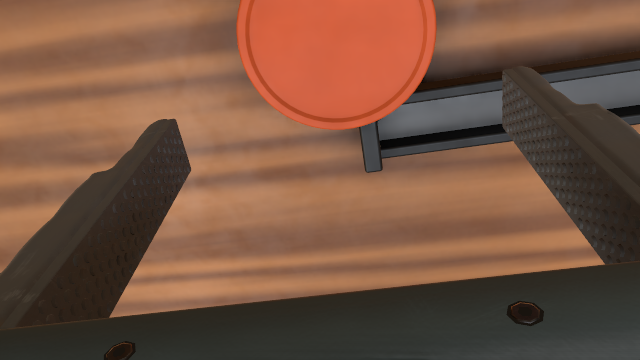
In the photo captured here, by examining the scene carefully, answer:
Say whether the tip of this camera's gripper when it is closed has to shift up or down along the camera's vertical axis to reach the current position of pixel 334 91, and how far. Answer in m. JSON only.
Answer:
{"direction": "up", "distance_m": 0.027}

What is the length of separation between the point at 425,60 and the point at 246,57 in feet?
0.32

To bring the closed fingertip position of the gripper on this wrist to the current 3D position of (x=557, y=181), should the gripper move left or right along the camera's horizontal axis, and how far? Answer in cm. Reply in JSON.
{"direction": "right", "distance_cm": 6.2}

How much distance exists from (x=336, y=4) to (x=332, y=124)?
67mm

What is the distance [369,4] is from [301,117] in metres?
0.07

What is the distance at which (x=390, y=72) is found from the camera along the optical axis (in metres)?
0.29

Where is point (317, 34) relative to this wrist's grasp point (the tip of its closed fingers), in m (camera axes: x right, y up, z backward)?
(-0.009, 0.056, -0.072)

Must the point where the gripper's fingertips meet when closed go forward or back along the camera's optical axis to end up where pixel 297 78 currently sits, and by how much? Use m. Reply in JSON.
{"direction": "forward", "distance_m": 0.084}

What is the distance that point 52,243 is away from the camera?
0.428 ft

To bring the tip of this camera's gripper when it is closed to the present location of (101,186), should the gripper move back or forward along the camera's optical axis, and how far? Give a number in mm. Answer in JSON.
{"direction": "back", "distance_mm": 50}

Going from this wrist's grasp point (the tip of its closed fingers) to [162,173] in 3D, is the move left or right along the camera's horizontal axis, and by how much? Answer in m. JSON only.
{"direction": "left", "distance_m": 0.065}

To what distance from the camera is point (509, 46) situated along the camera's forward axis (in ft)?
1.09

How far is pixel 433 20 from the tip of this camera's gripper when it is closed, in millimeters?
104

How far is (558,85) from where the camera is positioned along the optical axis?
0.33 m

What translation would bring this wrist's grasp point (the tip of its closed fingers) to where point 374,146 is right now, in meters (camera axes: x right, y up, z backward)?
(0.028, -0.002, -0.125)

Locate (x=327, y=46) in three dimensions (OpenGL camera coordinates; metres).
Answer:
(0.004, 0.073, -0.282)

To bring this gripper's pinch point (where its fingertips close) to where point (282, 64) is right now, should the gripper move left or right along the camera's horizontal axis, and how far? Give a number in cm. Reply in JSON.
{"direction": "left", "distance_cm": 2.8}

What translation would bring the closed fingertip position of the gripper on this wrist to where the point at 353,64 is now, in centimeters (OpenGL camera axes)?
(1.1, 4.1, -7.9)

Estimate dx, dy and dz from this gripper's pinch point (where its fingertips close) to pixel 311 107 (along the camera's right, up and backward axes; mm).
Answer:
(-12, 19, -92)

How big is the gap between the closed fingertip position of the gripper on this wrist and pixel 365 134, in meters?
0.12
